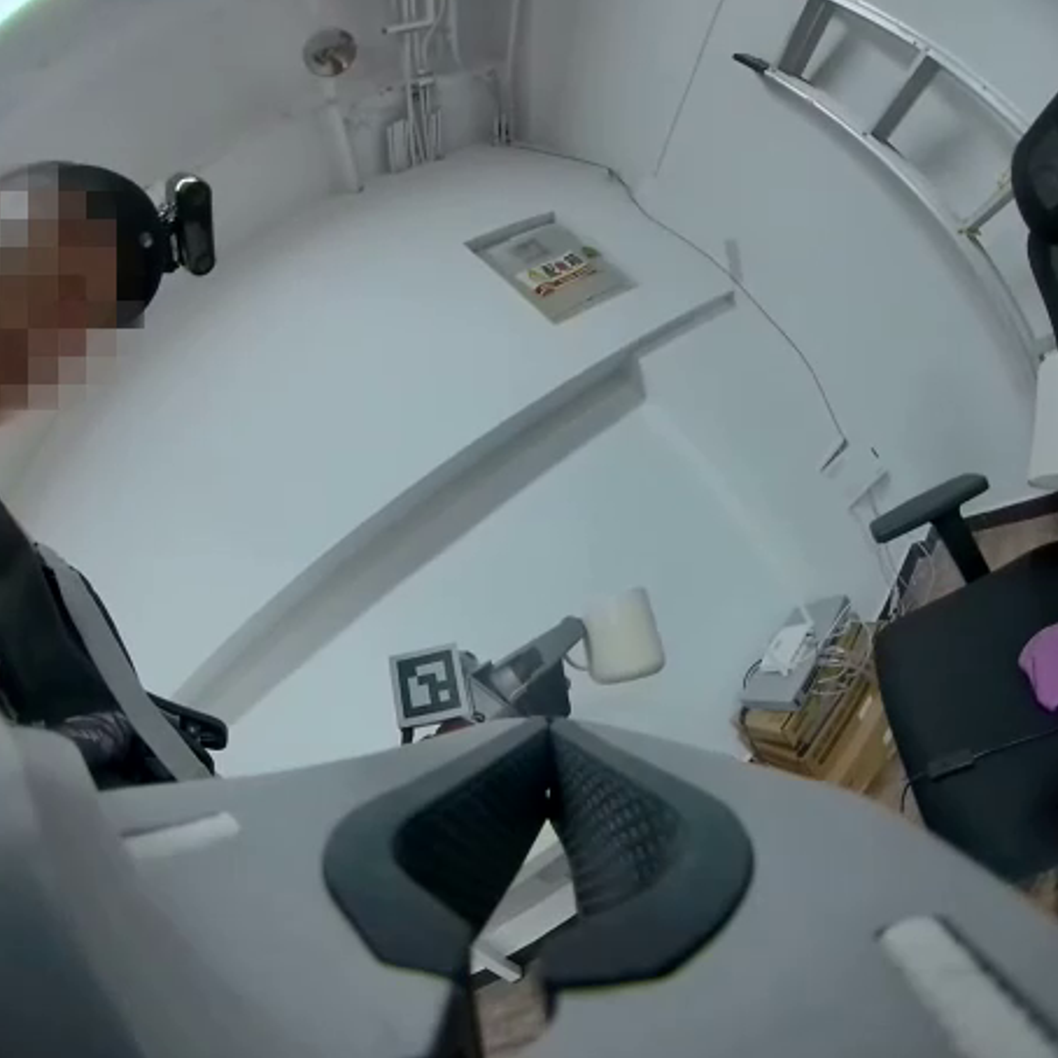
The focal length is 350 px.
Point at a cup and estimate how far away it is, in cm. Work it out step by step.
Position in the image: (621, 630)
Opposite edges: (608, 597), (629, 681)
Apparent size = √((629 − 608)² + (681 − 597)²) = 87 px
Real size ≈ 8.7 cm
Distance from the camera = focal length × real size ÷ apparent size = 350 × 8.7 ÷ 87 = 35.0 cm
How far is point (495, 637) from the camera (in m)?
1.012
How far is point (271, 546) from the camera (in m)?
0.823
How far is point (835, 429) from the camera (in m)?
1.178
